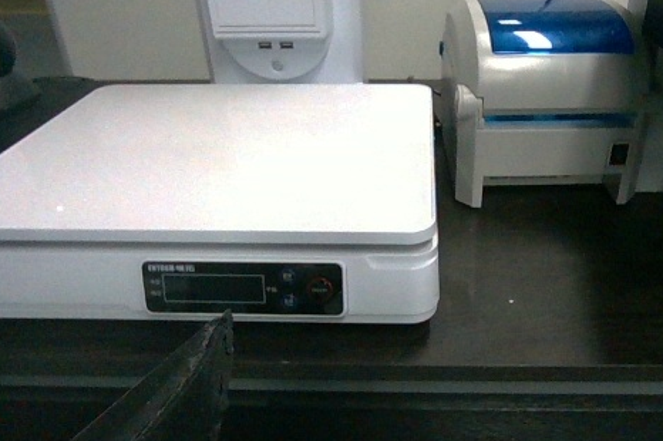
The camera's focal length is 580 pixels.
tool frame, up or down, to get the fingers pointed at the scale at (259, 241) You'd move down.
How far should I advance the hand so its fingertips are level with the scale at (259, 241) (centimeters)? 22.6 cm ahead.
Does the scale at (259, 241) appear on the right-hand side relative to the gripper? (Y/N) N
